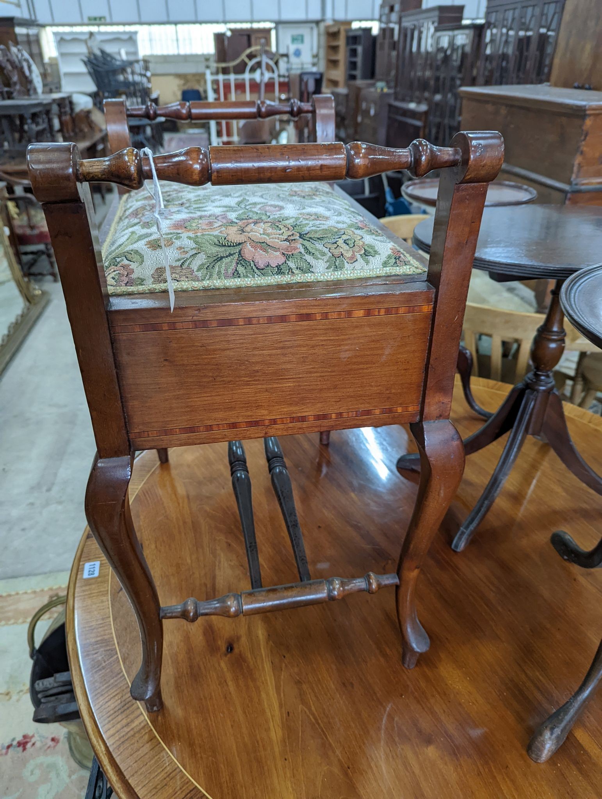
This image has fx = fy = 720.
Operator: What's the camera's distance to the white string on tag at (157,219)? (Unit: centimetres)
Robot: Looks like 68.0 cm.
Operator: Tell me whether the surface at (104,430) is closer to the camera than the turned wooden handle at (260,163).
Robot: No
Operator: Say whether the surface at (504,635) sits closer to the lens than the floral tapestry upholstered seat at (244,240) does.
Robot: No
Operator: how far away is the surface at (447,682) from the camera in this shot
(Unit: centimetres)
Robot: About 95.7 cm from the camera.
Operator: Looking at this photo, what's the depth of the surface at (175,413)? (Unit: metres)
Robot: It's about 0.766 m away.
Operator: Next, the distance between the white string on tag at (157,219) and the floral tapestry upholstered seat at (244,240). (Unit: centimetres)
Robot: Around 14.5 cm.
